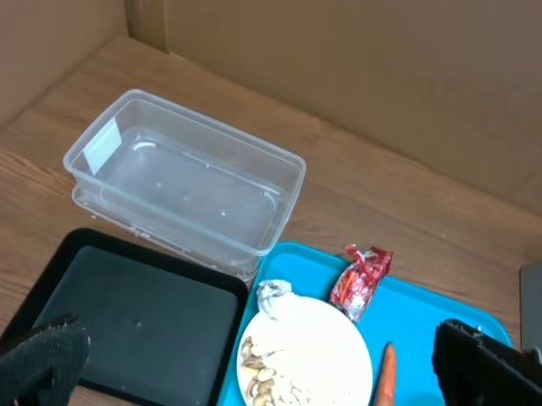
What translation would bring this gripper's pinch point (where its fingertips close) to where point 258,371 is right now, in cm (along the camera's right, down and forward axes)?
(-1.4, 18.9, 38.6)

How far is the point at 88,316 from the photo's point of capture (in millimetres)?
485

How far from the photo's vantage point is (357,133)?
2.579 feet

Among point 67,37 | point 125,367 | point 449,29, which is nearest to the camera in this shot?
point 125,367

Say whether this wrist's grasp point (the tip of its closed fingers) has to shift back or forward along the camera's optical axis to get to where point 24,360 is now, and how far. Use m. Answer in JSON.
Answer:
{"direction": "back", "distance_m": 0.025}

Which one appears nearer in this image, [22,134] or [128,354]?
[128,354]

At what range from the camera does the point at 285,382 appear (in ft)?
1.57

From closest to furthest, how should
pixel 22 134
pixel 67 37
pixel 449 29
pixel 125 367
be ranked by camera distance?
pixel 125 367 < pixel 449 29 < pixel 22 134 < pixel 67 37

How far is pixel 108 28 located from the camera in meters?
0.78

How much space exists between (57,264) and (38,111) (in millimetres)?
323

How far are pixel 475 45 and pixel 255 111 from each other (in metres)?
0.40

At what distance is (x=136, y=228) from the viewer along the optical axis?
1.840 ft

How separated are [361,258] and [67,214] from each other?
46.2 cm

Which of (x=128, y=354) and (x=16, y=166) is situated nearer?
(x=128, y=354)

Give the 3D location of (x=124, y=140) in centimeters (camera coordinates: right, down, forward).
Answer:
(-24.9, -10.7, 61.7)

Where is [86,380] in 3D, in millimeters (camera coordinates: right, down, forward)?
(-228, 219, 441)

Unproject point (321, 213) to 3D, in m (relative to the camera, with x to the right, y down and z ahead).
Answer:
(0.089, 0.019, 0.659)

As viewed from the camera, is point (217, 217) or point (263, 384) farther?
point (217, 217)

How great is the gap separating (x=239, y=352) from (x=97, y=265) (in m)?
0.24

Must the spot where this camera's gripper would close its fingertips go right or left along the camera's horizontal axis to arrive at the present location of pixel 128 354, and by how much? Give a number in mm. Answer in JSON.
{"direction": "left", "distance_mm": 183}

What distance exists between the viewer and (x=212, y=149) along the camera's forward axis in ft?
2.07

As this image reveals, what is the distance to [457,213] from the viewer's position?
28.49 inches

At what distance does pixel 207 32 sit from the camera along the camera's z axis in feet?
2.44

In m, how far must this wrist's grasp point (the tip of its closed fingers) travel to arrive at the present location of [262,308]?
0.43

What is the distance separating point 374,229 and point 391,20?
13.71 inches

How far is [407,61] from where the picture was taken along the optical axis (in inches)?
24.87

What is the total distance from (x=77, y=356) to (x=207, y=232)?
0.39m
